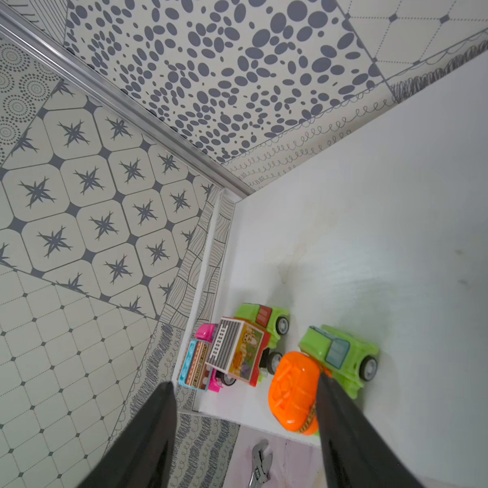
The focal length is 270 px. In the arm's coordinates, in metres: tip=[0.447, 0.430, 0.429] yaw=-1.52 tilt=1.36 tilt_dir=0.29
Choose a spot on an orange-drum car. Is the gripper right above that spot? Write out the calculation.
Orange-drum car: at (296, 392)
Where the gripper would land: (311, 417)
Offset right in the picture: about -0.004 m
Offset up in the picture: about 0.008 m
Picture right, in the arm's axes = (cos(yaw), sin(yaw)) = (cos(-1.52), sin(-1.52)) = (0.051, -0.999)
Picture up, in the arm's axes = (-sin(yaw), cos(yaw)) = (0.999, 0.051)
Move = offset right * picture right + offset up * picture up = -0.004 * (0.051, -0.999) + 0.008 * (0.999, 0.051) = (0.008, 0.004) m
Goal = tip + move = (0.447, 0.430) + (0.008, 0.004) = (0.455, 0.434) m
Distance to move = sqrt(0.008^2 + 0.004^2) = 0.009 m
Lined up (within 0.02 m)? 0.009 < 0.02, so yes
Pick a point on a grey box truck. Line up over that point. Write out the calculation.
Grey box truck: at (236, 354)
Where the gripper would land: (311, 417)
Offset right in the picture: about -0.040 m
Offset up in the picture: about 0.035 m
Picture right, in the arm's axes = (cos(yaw), sin(yaw)) = (cos(-1.52), sin(-1.52)) = (0.051, -0.999)
Picture up, in the arm's axes = (-sin(yaw), cos(yaw)) = (0.999, 0.051)
Move = offset right * picture right + offset up * picture up = -0.040 * (0.051, -0.999) + 0.035 * (0.999, 0.051) = (0.033, 0.042) m
Goal = tip + move = (0.447, 0.430) + (0.033, 0.042) = (0.480, 0.472) m
Distance to move = sqrt(0.033^2 + 0.042^2) = 0.053 m
Lined up before moving (within 0.02 m)? 0.053 >= 0.02, so no
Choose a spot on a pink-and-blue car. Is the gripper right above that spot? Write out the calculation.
Pink-and-blue car: at (197, 370)
Where the gripper would land: (311, 417)
Offset right in the picture: about -0.087 m
Offset up in the picture: about 0.041 m
Picture right, in the arm's axes = (cos(yaw), sin(yaw)) = (cos(-1.52), sin(-1.52)) = (0.051, -0.999)
Picture up, in the arm's axes = (-sin(yaw), cos(yaw)) = (0.999, 0.051)
Move = offset right * picture right + offset up * picture up = -0.087 * (0.051, -0.999) + 0.041 * (0.999, 0.051) = (0.037, 0.089) m
Goal = tip + move = (0.447, 0.430) + (0.037, 0.089) = (0.484, 0.519) m
Distance to move = sqrt(0.037^2 + 0.089^2) = 0.096 m
Lined up (within 0.02 m)? 0.096 >= 0.02, so no
